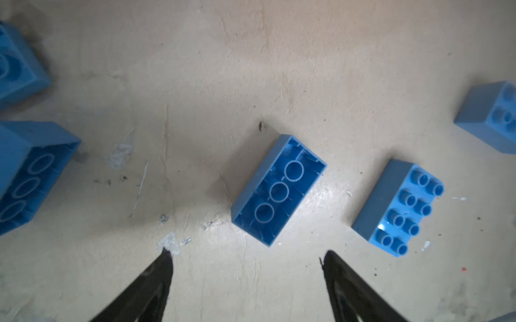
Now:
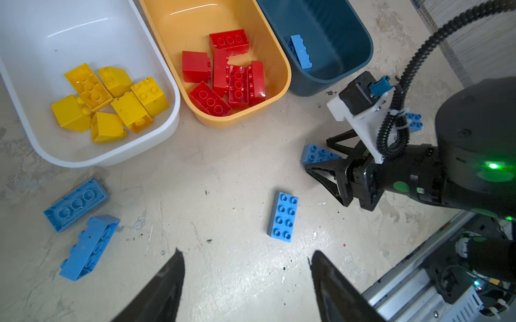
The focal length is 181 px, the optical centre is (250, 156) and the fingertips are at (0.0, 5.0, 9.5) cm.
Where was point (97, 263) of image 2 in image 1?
[39, 211]
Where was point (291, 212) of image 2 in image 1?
[425, 209]
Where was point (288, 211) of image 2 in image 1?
[417, 206]
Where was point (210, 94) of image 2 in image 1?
out of view
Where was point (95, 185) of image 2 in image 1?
[9, 44]
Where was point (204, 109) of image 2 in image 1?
out of view
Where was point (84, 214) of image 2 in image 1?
[2, 108]
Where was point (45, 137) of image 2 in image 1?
out of view
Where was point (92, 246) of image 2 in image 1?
[6, 184]
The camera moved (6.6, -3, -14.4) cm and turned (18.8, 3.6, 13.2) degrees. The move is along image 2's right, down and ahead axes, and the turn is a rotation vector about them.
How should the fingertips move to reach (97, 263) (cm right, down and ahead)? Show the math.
Same point in image 1: (39, 211)
Lens distortion: small
Corrected for the turn = (39, 211) rotated by (-18.8, -3.6, -13.2) degrees = (-17, 367)
Parallax in x = -17 - 97 = -114 px
Pixels from centre = -17 - 250 = -267 px
Depth = (focal length * move right - pixels from centre * move ahead) / parallax = (181 * 6.6 - (-267) * (-14.4)) / (-114) = (1194.6 - 3844.8) / (-114) = -2650.2 / (-114) = 23.2 cm
Right of the camera ≈ -19.6 cm
Down from the camera ≈ 13.0 cm
From the fingertips = (right, down, depth) - fingertips = (-19.6, 13.0, 23.2) - (0.0, 5.0, 9.5) = (-19.6, 8.0, 13.7) cm
Is that point where the fingertips would close? no
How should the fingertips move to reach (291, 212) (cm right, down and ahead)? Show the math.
Same point in image 1: (425, 209)
Lens distortion: small
Corrected for the turn = (425, 209) rotated by (-18.8, -3.6, -13.2) degrees = (438, 230)
Parallax in x = 438 - 291 = 147 px
Pixels from centre = 438 - 250 = 188 px
Depth = (focal length * move right - pixels from centre * move ahead) / parallax = (181 * 6.6 - 188 * (-14.4)) / 147 = (1194.6 - (-2707.2)) / 147 = 3901.8 / 147 = 26.5 cm
Right of the camera ≈ 6.1 cm
Down from the camera ≈ 7.7 cm
From the fingertips = (right, down, depth) - fingertips = (6.1, 7.7, 26.5) - (0.0, 5.0, 9.5) = (6.1, 2.7, 17.0) cm
Is that point where the fingertips would close? no
